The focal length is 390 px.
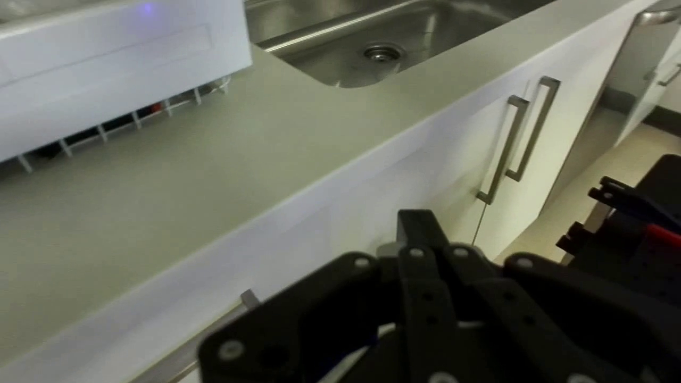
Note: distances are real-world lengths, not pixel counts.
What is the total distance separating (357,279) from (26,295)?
0.297m

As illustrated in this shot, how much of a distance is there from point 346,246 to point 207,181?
0.225 m

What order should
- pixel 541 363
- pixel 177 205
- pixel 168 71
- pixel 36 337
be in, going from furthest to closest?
pixel 168 71
pixel 177 205
pixel 36 337
pixel 541 363

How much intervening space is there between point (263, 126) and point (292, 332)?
36.4 cm

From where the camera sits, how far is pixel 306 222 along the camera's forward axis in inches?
16.58

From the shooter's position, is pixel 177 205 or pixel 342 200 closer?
pixel 177 205

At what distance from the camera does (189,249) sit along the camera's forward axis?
0.315 m

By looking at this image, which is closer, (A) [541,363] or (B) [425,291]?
(A) [541,363]

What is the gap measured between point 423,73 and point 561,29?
0.286 m

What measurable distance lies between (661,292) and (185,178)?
508mm

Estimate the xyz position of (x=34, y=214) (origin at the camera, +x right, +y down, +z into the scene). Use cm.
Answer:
(-26.8, 1.8, 33.9)

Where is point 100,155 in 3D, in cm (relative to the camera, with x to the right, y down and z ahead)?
(-24.3, -3.8, 39.1)

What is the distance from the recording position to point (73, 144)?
0.398 m

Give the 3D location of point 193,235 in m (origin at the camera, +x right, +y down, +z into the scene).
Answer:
(-0.125, 0.036, 0.325)

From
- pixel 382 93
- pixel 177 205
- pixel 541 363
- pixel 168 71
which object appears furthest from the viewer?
pixel 382 93

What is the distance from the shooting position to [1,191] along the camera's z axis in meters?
0.358

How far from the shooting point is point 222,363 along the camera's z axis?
0.081 metres

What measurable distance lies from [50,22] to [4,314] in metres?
0.228

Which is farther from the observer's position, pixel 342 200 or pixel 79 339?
pixel 342 200

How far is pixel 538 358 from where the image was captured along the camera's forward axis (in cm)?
7.5

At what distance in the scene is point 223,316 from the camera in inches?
16.35

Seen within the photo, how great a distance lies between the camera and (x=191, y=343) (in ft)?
1.297

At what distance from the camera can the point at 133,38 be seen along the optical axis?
36.4cm
